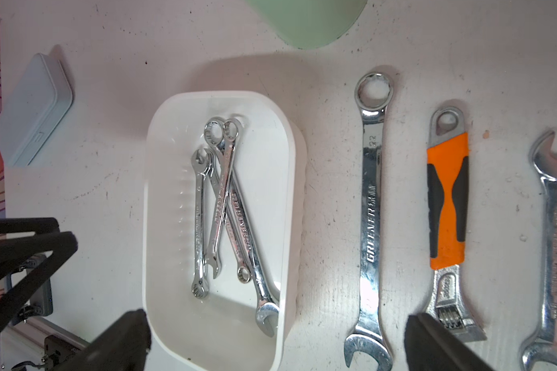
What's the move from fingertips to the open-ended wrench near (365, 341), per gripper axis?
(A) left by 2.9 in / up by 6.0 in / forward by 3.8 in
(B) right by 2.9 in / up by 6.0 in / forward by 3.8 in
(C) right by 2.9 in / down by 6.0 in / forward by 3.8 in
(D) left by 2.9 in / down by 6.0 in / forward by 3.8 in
(C)
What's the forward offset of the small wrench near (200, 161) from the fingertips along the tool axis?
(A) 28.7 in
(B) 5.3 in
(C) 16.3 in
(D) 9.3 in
(D)
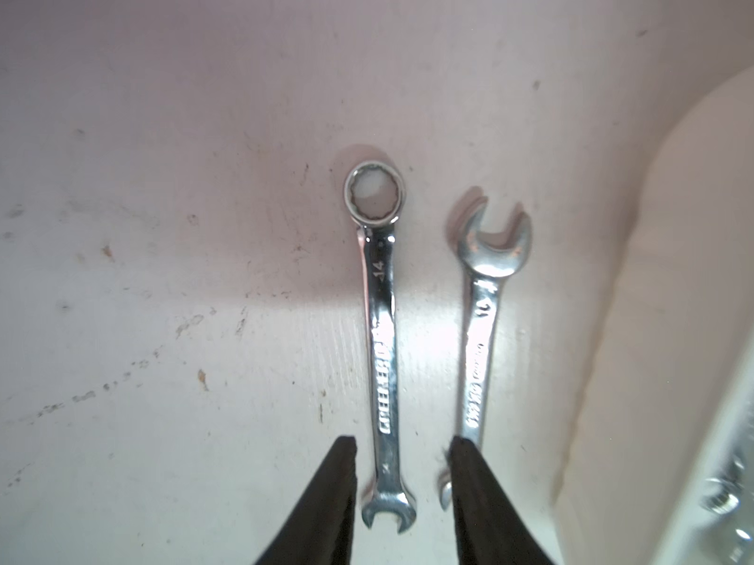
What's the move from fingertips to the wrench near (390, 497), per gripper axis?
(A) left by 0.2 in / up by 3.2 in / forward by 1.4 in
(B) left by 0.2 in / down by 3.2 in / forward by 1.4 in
(B)
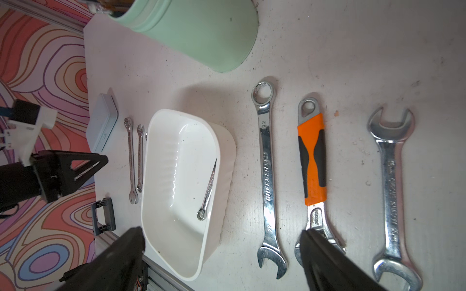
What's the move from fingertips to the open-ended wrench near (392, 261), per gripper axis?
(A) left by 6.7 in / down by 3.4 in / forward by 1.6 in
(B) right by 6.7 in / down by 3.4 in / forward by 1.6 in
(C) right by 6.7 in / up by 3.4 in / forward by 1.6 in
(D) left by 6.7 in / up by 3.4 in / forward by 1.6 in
(B)
